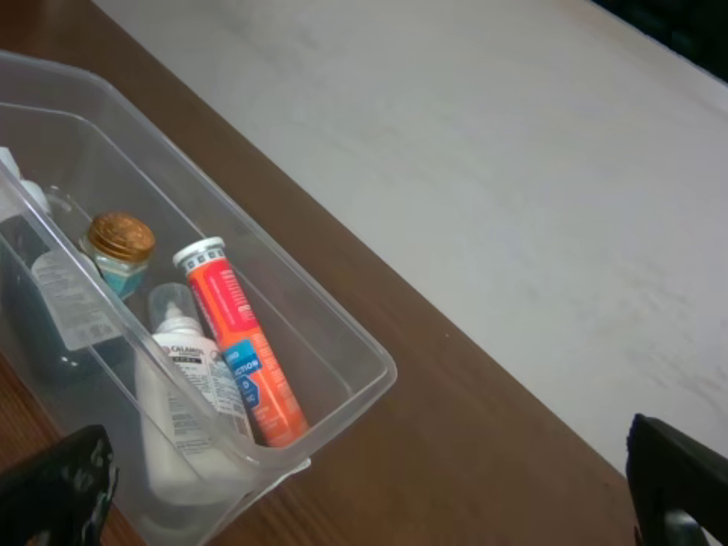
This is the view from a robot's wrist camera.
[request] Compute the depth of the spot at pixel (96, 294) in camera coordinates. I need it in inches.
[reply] roughly 8.9 in
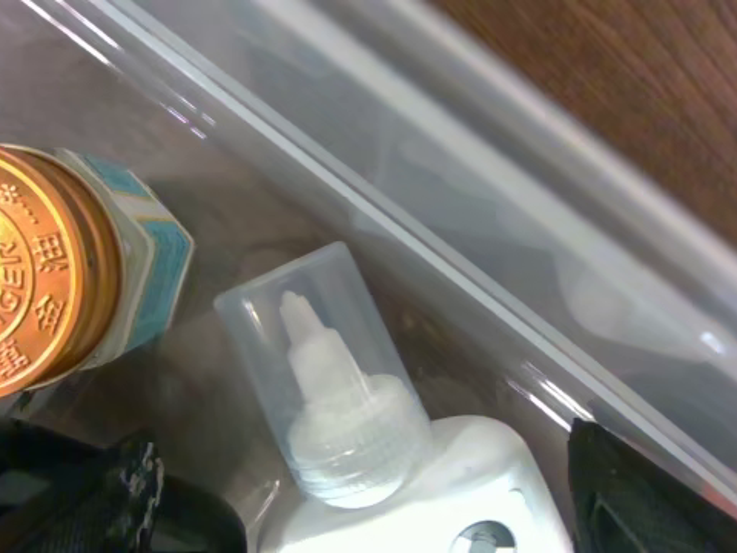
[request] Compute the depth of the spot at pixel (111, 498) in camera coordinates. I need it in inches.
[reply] roughly 3.1 in
